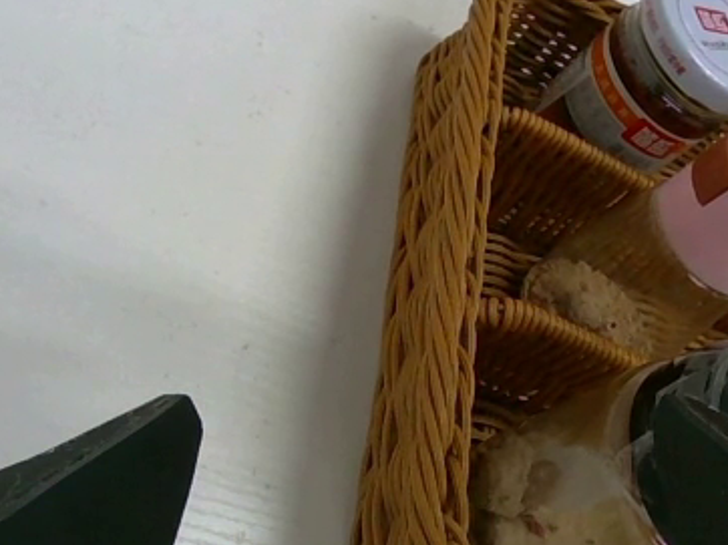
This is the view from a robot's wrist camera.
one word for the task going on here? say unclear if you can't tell Unclear
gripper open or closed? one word Open
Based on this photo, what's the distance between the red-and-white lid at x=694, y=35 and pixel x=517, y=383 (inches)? It comes to 5.8 inches.
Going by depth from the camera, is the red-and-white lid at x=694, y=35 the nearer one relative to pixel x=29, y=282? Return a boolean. false
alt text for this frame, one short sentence A brown wicker basket with divided compartments holds jars on a white surface, with dark gripper fingers at the lower corners.
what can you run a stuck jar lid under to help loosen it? Hot water
